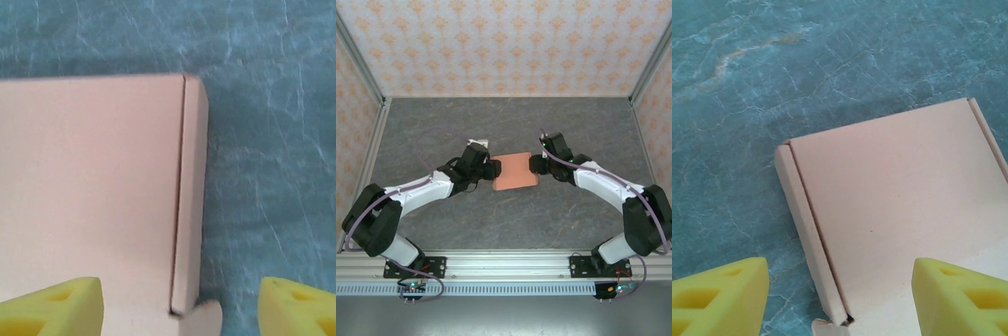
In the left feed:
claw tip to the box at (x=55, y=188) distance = 9 cm.
